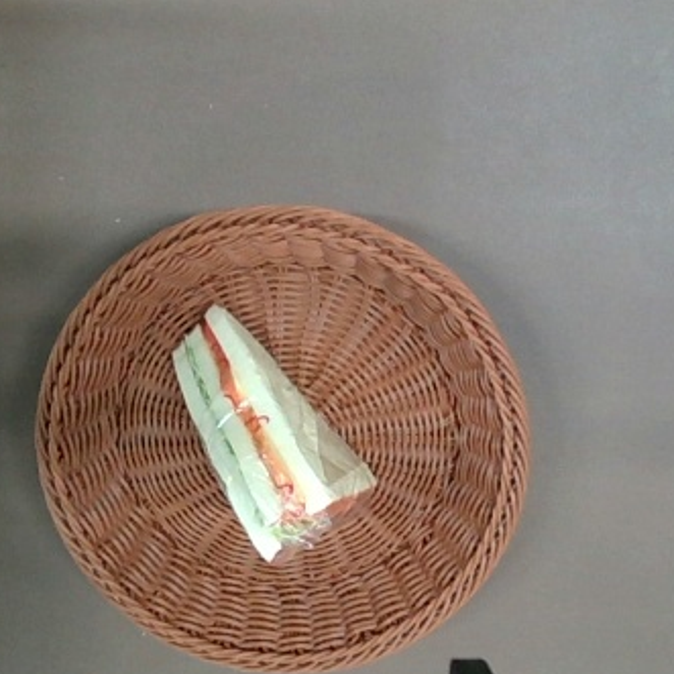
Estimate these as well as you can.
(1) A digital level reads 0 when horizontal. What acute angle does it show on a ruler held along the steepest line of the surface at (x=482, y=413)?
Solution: ~64°
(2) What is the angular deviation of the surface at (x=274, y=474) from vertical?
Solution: ~45°
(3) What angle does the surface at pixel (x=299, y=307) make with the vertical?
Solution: ~84°
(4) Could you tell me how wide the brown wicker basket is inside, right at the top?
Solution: ~27.2 cm
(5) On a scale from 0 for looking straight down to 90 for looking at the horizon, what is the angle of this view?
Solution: ~11°
